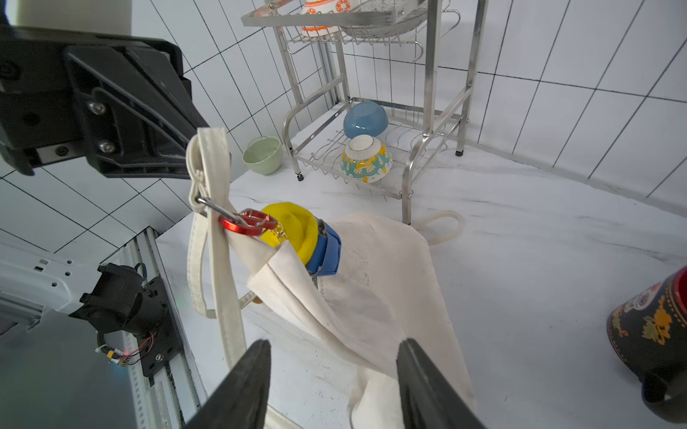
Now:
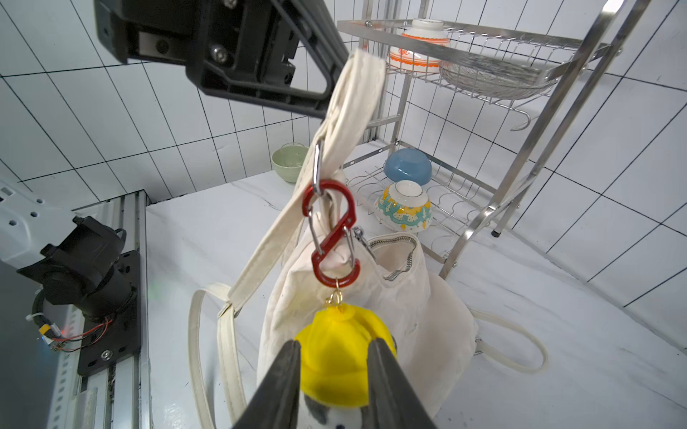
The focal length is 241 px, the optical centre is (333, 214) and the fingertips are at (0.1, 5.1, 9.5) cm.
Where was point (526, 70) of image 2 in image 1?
[381, 14]
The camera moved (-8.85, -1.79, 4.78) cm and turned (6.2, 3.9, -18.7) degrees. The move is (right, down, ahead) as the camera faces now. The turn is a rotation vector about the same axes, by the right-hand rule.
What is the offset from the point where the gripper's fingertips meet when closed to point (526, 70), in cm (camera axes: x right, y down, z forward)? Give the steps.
In image 1: (381, 14)
Lens distortion: small
Without the rotation = (381, 14) rotated by (-6.2, -3.9, 18.7) degrees = (413, 78)
Shift in x = 413 - 526 = -113 px
Pixels from centre = 413 - 333 = 80 px
Depth = (focal length × move right - pixels from centre × move ahead) / shift = (241 × (-8.85) - 80 × 4.78) / (-113) = (-2132.85 - 382.4) / (-113) = -2515.25 / (-113) = 22.3 cm
Right of the camera ≈ 18.0 cm
Down from the camera ≈ -12.5 cm
Offset = (right, down, depth) - fingertips = (18.0, -12.5, 22.3) - (0.1, 5.1, 9.5) = (17.9, -17.6, 12.8) cm
If I closed now, would that point be between the fingertips? no
